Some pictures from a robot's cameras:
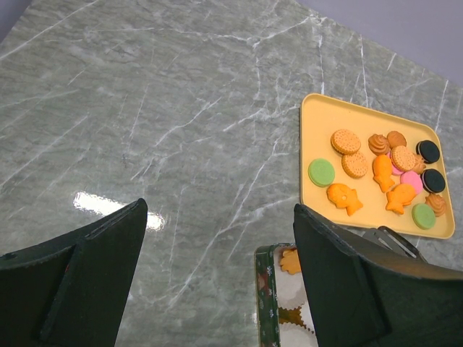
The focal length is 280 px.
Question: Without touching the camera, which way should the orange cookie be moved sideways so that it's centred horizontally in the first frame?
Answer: left

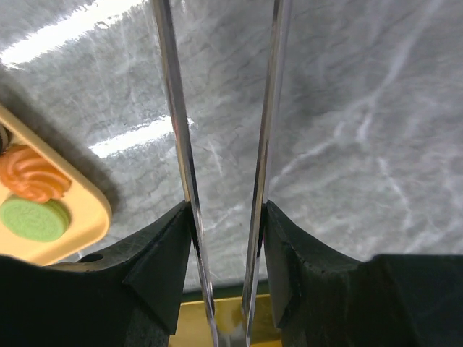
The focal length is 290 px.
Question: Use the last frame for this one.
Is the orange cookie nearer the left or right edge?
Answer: left

